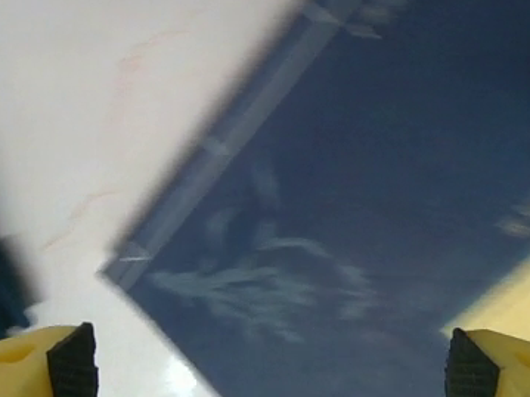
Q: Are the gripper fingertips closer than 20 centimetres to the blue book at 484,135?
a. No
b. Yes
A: b.
